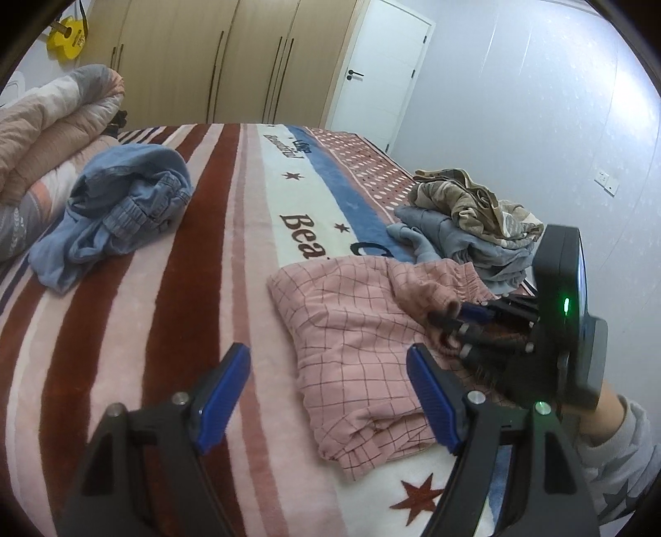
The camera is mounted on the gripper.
What distance is there between the striped bed blanket at (165, 310) and the crumpled blue denim garment at (120, 210)? Roughly is fine. Answer in a sentence. From the striped bed blanket at (165, 310) to the crumpled blue denim garment at (120, 210) it is 15 centimetres.
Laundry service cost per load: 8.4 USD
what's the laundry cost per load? The laundry service costs 8.4 USD per load.
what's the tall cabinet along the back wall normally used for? It's normally used for storing clothes and other household items.
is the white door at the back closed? Yes, the white door is closed.
If you measured straight from pixel (483, 350) to pixel (220, 153) with a ruler, what would you get? Roughly is fine. Answer in a sentence. The straight-line distance between pixel (483, 350) and pixel (220, 153) is 72 centimetres.
The crumpled blue denim garment at (120, 210) or pixel (417, 441): which one is farther away from the camera? Answer in a sentence. Comparing pixel (417, 441) and the crumpled blue denim garment at (120, 210), the more distant object is the crumpled blue denim garment at (120, 210).
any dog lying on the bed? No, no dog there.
Which one is closer up, pixel (507, 421) or pixel (483, 350)? Answer in a sentence. Comparing pixel (507, 421) with pixel (483, 350), the nearer to the camera is pixel (507, 421).
